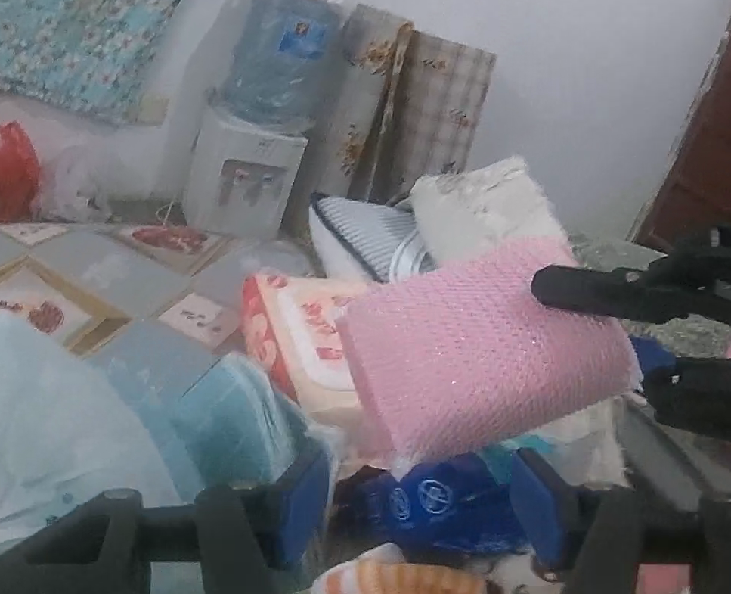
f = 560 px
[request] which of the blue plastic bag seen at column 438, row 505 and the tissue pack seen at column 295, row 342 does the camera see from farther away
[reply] tissue pack
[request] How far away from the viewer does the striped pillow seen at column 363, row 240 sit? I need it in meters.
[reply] 0.58
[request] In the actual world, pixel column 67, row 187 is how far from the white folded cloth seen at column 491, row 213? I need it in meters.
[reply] 1.40
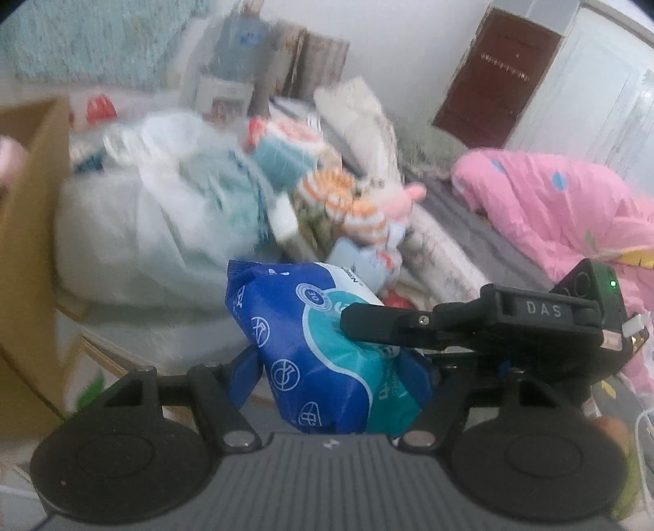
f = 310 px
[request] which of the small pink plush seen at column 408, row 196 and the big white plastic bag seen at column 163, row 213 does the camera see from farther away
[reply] small pink plush
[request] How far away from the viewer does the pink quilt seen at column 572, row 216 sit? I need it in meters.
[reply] 0.57
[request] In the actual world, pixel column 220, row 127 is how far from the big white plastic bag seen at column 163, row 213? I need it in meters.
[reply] 0.45
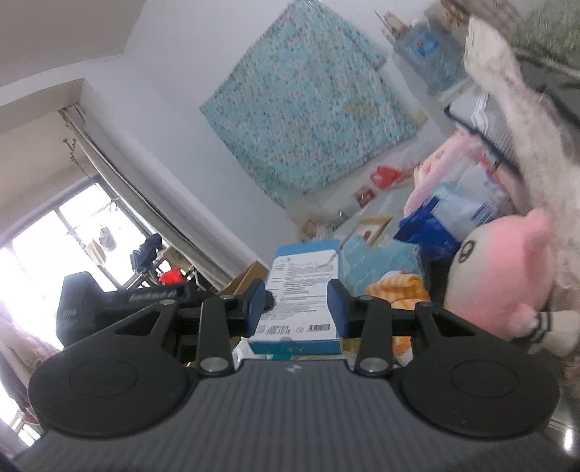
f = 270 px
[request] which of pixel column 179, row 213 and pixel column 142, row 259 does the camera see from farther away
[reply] pixel column 142, row 259
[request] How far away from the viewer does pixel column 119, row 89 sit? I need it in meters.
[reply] 1.74
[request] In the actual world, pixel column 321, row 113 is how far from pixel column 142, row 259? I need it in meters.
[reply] 2.06
